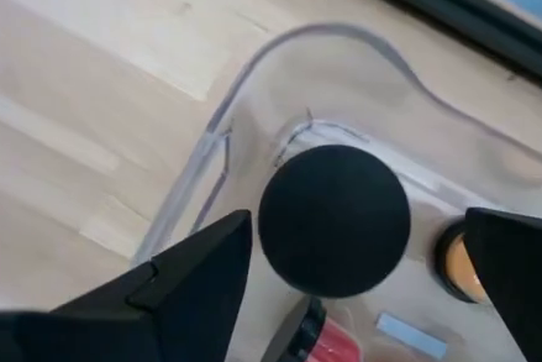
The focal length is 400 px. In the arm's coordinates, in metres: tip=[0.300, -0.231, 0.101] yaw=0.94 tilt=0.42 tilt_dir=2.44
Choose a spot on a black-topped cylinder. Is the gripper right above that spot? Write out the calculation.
Black-topped cylinder: pixel (333, 219)
Where the gripper would land: (361, 225)
Error right in the picture ≈ -0.008 m
Error up in the picture ≈ 0.001 m
Picture right, in the arm's axes = (cos(yaw), sin(yaw)) = (cos(0.94), sin(0.94)) = (0.590, 0.808)
Picture up, in the arm's axes = (-sin(yaw), cos(yaw)) = (-0.808, 0.590)
Move = error right * picture right + error up * picture up = -0.008 * (0.590, 0.808) + 0.001 * (-0.808, 0.590) = (-0.006, -0.006) m
New position = tip + move = (0.300, -0.231) + (-0.006, -0.006) = (0.294, -0.237) m
Length of the move = sqrt((-0.006)^2 + (-0.006)^2) = 0.008 m
Lined up (within 0.02 m)? 0.008 < 0.02, so yes
